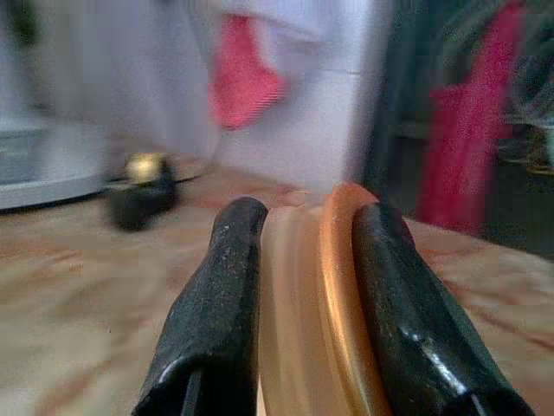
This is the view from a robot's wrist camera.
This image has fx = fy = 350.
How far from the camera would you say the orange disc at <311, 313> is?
76 millimeters.
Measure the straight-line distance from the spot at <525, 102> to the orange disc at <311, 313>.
591 millimeters.
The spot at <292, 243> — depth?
89 millimeters.
